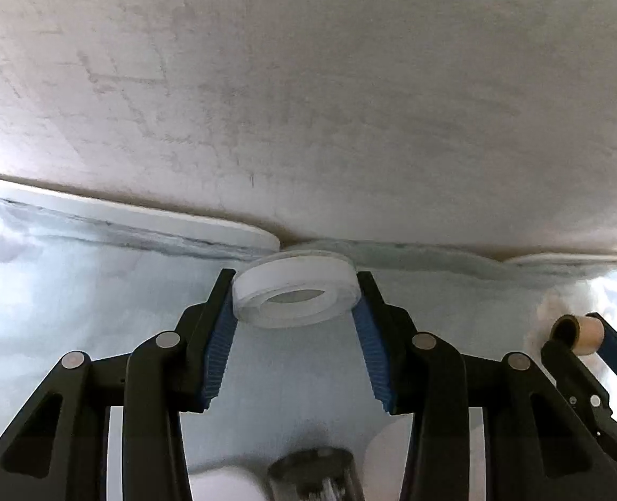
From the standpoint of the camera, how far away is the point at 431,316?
0.135 m

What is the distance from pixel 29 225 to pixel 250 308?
0.132 meters

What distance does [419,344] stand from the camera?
7.8 cm

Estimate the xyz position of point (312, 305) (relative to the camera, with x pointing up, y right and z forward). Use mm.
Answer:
(-20, 2, 116)

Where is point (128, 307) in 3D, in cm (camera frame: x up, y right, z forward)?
(-2.7, -7.8, 12.8)

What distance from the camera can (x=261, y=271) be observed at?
0.099m

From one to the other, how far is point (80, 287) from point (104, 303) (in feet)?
0.053

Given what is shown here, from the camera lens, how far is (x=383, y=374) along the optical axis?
3.03 inches

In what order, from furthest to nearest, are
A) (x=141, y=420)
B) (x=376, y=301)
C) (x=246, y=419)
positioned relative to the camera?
1. (x=246, y=419)
2. (x=376, y=301)
3. (x=141, y=420)

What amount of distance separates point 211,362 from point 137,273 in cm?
7.9

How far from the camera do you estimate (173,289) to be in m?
0.129

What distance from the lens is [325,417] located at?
13.0 cm

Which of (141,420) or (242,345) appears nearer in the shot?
(141,420)

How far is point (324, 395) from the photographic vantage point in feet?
0.436

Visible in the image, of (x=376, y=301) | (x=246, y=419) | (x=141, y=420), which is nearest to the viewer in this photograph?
(x=141, y=420)

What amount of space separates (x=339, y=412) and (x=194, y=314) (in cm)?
8.2

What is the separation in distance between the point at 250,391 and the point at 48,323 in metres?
0.104

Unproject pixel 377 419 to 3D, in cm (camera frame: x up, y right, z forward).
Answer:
(-7.7, 3.1, 13.3)

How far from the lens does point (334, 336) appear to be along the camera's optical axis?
140 millimetres

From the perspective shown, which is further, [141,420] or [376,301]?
[376,301]

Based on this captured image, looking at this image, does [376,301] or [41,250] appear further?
[41,250]

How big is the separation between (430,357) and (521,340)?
0.098 metres

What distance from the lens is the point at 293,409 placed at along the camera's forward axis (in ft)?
0.425
